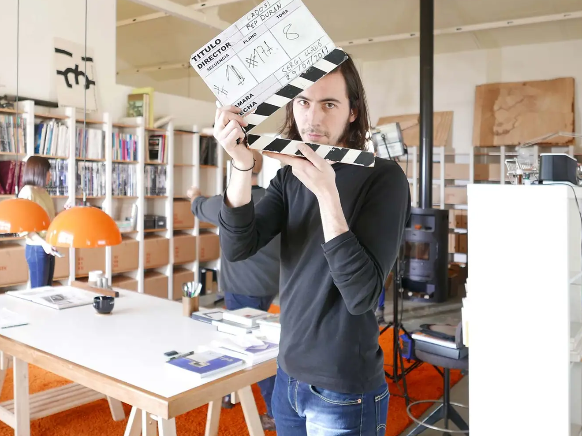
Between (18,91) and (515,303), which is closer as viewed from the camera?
(515,303)

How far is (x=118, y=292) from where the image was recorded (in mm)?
3705

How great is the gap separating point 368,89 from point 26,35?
19.9 ft

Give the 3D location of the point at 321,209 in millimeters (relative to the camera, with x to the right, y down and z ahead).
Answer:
(64, -17, 1191)

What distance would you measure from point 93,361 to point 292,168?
57.3 inches

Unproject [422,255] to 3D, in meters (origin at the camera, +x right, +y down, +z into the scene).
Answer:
(1.65, 0.48, 7.17)

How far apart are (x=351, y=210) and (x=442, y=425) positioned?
2.71 meters

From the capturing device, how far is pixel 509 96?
871 centimetres

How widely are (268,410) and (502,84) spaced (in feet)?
23.7

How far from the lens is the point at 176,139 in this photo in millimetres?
7226

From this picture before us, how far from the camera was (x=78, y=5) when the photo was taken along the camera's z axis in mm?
5876

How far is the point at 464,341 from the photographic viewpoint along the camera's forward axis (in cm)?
244

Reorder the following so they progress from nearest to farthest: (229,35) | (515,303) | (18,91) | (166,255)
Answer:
(229,35) < (515,303) < (18,91) < (166,255)

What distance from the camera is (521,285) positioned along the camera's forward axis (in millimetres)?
2195

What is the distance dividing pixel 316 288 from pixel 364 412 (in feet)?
0.99

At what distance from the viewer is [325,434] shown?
4.14ft

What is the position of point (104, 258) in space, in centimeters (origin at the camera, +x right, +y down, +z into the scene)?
(-206, 45, 592)

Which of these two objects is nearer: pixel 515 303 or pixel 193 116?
pixel 515 303

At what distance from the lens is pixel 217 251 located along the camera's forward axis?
298 inches

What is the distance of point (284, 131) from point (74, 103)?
4.88m

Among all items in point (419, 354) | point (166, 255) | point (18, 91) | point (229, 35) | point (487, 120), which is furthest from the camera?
point (487, 120)

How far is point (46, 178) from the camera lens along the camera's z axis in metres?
4.22

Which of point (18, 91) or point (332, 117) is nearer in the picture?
point (332, 117)
